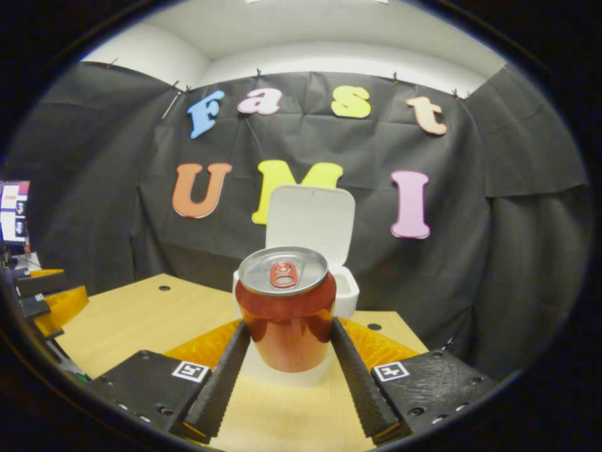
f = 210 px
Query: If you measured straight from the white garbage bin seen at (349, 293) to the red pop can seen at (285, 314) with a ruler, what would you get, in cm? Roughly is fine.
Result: 21 cm
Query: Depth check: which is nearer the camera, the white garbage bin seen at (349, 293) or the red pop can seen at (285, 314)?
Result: The red pop can
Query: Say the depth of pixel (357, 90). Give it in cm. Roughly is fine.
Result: 77 cm
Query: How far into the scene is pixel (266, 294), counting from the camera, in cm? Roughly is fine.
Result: 10 cm
